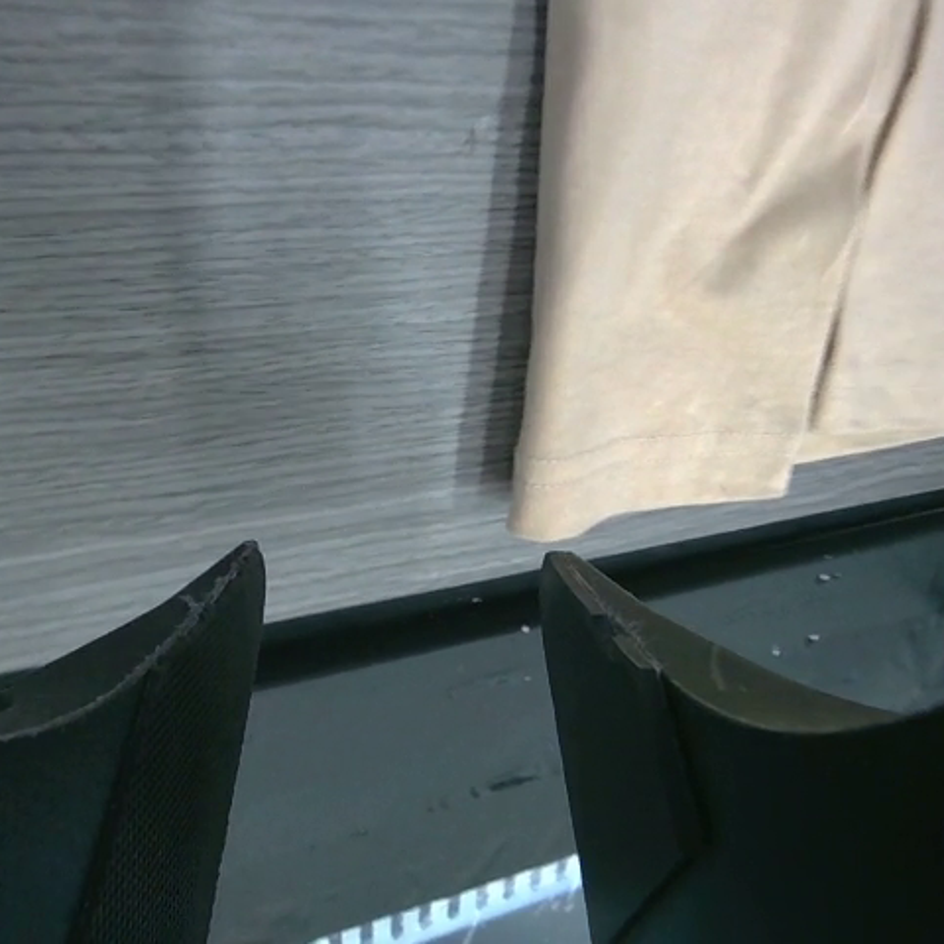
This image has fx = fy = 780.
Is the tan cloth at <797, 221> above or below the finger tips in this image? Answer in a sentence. The tan cloth at <797, 221> appears above the finger tips in the image.
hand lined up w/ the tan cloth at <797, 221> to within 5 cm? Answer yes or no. No.
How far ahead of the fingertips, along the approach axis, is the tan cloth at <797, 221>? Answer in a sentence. The along-axis distance from the fingertips to the tan cloth at <797, 221> works out to 10.6 cm.
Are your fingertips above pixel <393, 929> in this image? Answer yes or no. Yes.
